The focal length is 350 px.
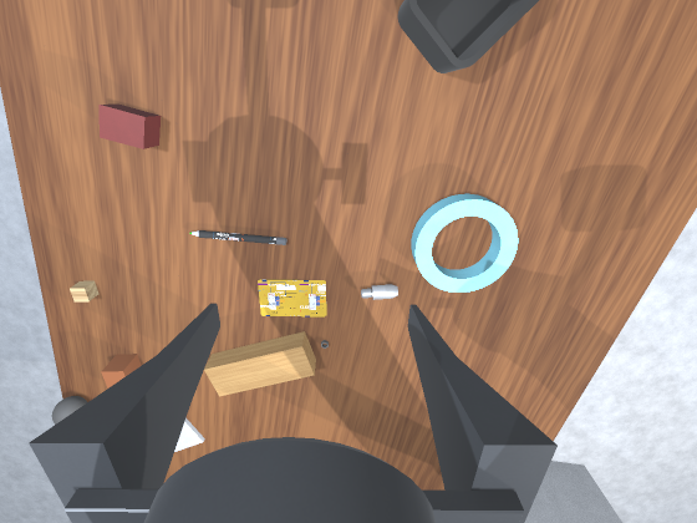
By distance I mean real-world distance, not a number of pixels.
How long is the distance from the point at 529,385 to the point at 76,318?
63.3cm

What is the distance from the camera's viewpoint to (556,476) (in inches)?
67.22

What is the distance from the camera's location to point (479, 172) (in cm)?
38.1

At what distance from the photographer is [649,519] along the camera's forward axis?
2000 mm

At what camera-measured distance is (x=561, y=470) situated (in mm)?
1745

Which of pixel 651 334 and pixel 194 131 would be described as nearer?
pixel 194 131

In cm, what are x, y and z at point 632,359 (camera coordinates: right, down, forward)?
(119.5, 40.9, 152.0)

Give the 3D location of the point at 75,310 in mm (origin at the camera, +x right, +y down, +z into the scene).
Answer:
(-361, 64, 445)

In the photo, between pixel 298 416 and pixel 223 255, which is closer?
pixel 223 255

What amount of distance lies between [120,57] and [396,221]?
32.6 centimetres

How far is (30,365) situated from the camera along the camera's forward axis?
4.866ft

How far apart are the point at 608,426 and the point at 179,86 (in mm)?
2149

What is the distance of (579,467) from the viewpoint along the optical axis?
70.05 inches

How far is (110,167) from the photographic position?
0.37m

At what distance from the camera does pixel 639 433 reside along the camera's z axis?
5.617 feet

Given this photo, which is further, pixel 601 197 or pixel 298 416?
pixel 298 416

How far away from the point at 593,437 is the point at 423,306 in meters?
1.83

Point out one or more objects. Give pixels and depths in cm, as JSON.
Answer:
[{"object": "card", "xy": [293, 298], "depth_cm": 44.2}, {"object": "cube", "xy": [84, 290], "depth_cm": 41.1}, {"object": "block", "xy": [130, 126], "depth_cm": 32.2}, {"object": "pen", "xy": [240, 237], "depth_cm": 39.7}, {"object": "bin", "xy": [471, 4], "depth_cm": 31.3}, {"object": "plug", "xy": [380, 292], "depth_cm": 42.3}]
